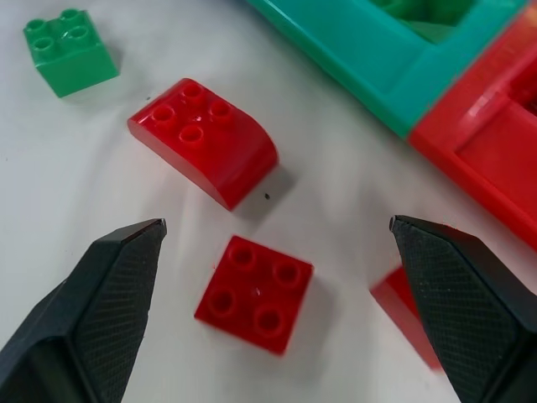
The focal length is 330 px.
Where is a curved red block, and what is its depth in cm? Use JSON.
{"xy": [205, 140], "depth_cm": 12.9}
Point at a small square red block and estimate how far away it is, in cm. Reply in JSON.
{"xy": [253, 295], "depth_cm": 10.8}
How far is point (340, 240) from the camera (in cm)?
13.2
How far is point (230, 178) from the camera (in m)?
0.125
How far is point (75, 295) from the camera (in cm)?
6.1
